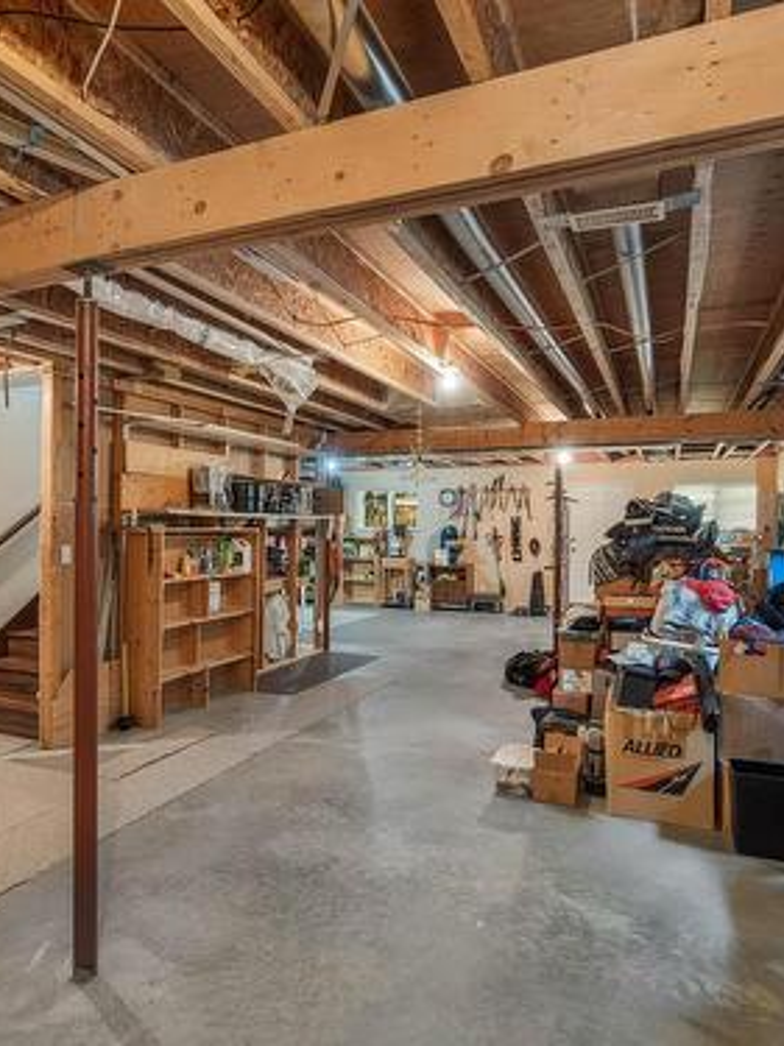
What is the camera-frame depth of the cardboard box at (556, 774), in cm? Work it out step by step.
Opposite edges: (558, 731), (558, 806)
True span across the line of sight ≈ 37.8 cm
Span in the image = 806 − 731 = 75 px
Focal length ≈ 710 px
Distance = focal length × true span / span in the image = 710 × 37.8 / 75 = 357.8 cm
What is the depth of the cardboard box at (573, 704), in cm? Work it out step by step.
Opposite edges: (550, 702), (592, 702)
True span across the line of sight ≈ 25.1 cm
Span in the image = 592 − 550 = 42 px
Distance = focal length × true span / span in the image = 710 × 25.1 / 42 = 424.3 cm
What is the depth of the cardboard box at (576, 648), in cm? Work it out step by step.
Opposite edges: (556, 649), (601, 649)
True span across the line of sight ≈ 29.4 cm
Span in the image = 601 − 556 = 45 px
Distance = focal length × true span / span in the image = 710 × 29.4 / 45 = 463.9 cm
